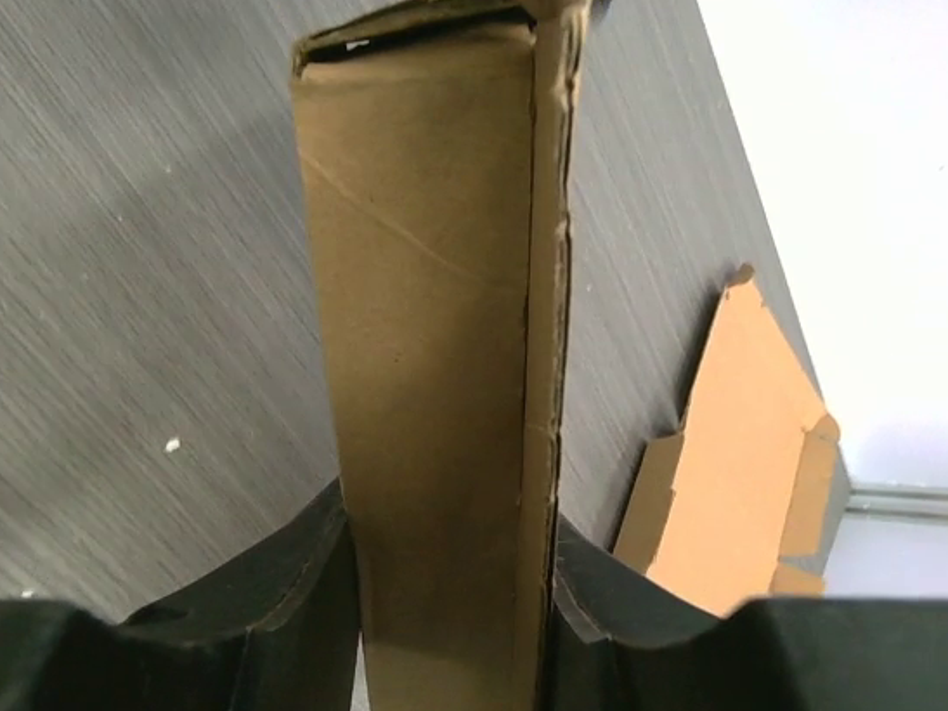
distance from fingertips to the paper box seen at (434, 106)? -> 0.085 meters.
